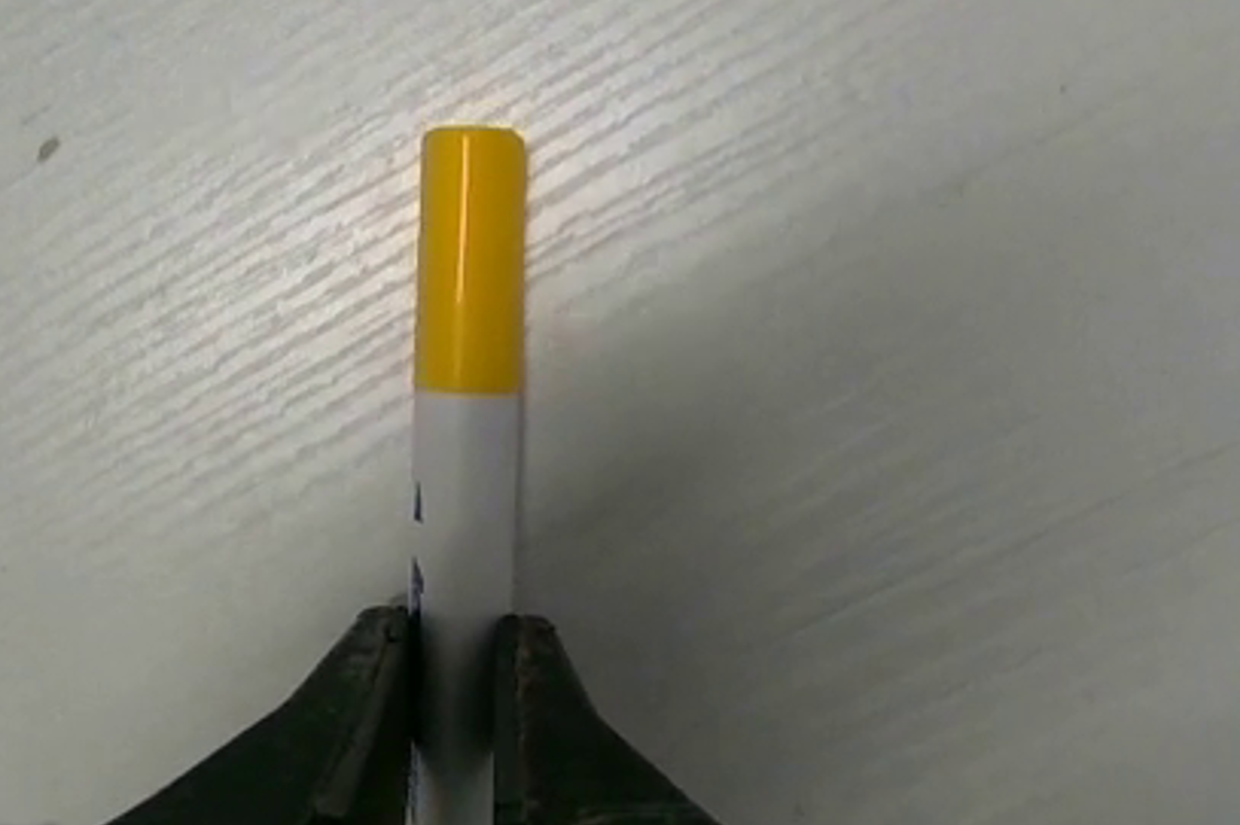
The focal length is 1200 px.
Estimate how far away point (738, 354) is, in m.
0.145
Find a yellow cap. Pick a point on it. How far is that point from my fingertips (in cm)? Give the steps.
Where the fingertips would meet: at (458, 642), depth ≈ 14.9 cm
Yellow cap: at (473, 162), depth ≈ 13.8 cm
Ahead = object depth − fingertip depth = 13.8 − 14.9 = -1.1 cm
Right of the fingertips ≈ 0.2 cm
Down from the fingertips ≈ -5.6 cm
Total distance = √(ahead² + right² + down²) = √((-1.1)² + 0.2² + (-5.6)²) = 5.7 cm
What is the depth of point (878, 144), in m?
0.141
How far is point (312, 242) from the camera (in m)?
0.146
